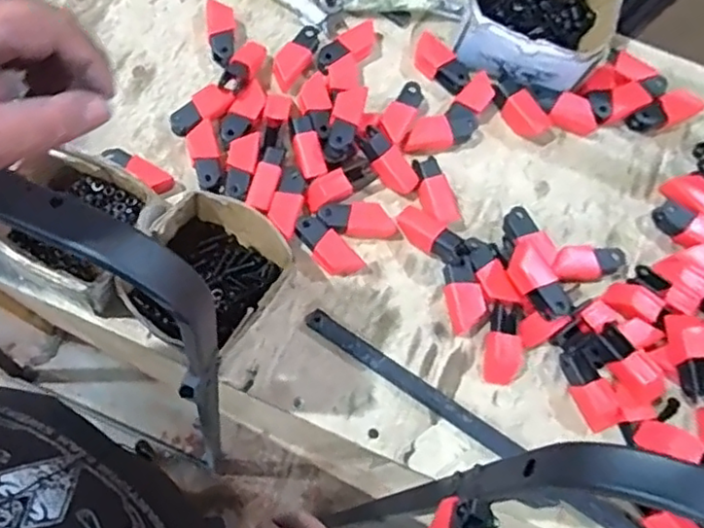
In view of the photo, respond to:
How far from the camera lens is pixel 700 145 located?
0.887m

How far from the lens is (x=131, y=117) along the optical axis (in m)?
0.752

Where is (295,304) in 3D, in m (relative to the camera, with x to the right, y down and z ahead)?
(-0.065, 0.046, 0.713)

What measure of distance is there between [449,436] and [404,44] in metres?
0.502

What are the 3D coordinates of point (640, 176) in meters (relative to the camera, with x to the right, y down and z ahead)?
(0.350, -0.108, 0.851)

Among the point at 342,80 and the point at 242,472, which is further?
the point at 242,472

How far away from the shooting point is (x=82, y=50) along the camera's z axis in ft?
1.003

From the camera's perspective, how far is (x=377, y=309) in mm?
732

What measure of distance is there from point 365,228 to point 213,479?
2.805 ft

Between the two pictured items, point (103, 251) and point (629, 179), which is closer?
point (103, 251)

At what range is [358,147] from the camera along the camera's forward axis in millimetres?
768

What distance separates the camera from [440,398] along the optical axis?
2.321 feet

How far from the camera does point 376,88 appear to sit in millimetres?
833

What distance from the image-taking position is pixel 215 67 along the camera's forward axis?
792 millimetres

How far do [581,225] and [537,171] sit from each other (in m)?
0.084

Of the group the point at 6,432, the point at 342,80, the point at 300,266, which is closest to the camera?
the point at 6,432

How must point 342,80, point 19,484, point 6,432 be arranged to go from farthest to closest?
point 342,80, point 6,432, point 19,484

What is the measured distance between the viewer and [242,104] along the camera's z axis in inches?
29.58

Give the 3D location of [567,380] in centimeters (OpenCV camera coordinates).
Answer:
(23.5, 13.0, 75.2)

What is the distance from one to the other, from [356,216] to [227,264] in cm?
16.3

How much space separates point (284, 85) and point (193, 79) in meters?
0.115

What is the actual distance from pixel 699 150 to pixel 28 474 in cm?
87.1

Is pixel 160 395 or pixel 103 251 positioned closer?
pixel 103 251
